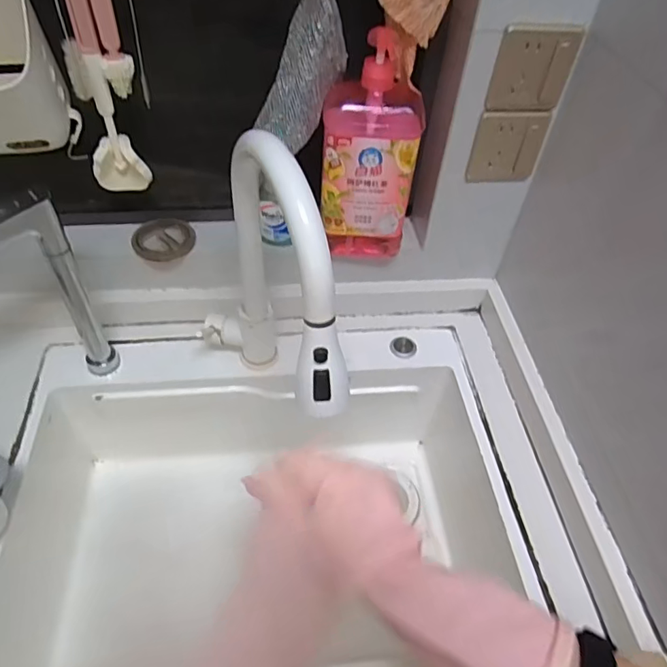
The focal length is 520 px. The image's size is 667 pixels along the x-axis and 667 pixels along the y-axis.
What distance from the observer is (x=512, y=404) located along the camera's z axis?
0.72 metres

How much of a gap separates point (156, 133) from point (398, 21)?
34.5 centimetres

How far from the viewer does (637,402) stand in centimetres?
64.6

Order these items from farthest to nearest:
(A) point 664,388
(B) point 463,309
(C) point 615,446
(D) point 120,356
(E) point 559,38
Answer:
(B) point 463,309 → (D) point 120,356 → (C) point 615,446 → (A) point 664,388 → (E) point 559,38

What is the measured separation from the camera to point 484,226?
0.78 m

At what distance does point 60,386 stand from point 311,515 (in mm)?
498

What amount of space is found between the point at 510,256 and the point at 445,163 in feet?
0.55

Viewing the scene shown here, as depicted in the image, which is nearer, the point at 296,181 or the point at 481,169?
the point at 296,181

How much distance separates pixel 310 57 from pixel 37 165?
372 millimetres

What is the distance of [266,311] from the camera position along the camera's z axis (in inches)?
26.26

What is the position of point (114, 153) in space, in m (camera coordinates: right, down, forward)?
(-0.263, -0.217, 0.631)

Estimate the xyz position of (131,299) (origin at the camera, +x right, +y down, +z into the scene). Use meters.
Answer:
(-0.283, -0.048, 0.735)

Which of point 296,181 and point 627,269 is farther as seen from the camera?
point 627,269

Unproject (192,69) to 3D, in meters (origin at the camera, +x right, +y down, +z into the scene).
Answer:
(-0.180, -0.338, 0.673)

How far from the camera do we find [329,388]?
0.47 m

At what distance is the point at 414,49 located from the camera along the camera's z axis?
0.58 meters

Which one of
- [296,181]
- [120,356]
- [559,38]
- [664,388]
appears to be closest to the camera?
[296,181]

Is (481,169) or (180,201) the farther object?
(180,201)

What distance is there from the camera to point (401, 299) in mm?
846

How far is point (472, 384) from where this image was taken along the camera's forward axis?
74.8cm

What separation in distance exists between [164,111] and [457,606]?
25.86 inches

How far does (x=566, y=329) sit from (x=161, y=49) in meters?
0.64

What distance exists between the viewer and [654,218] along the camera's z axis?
58.2 cm
